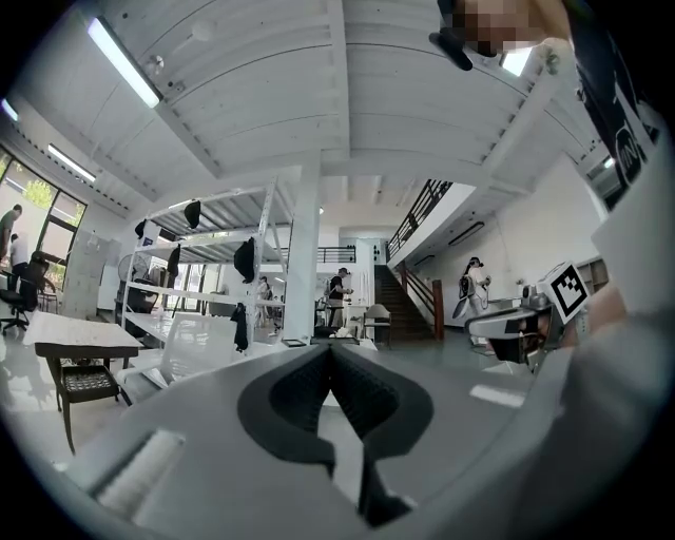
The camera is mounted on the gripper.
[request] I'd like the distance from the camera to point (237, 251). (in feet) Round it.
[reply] ~3 feet.
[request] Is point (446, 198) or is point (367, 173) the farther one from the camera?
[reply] Point (446, 198).
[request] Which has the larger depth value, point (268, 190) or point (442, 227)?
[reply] Point (442, 227).
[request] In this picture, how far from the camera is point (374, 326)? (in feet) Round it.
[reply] ~10 feet.
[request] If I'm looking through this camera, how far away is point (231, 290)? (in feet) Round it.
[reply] ~19 feet.
